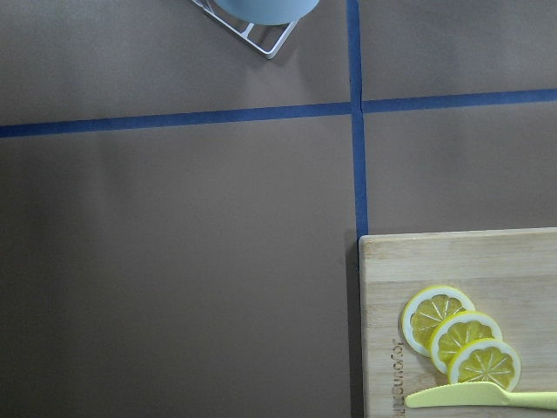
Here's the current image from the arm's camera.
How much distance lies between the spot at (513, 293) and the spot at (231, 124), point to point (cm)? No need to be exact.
28
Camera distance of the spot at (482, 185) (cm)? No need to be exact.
34
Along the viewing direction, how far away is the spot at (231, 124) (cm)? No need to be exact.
35
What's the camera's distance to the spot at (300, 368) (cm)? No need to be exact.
36
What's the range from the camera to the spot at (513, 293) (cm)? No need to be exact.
33
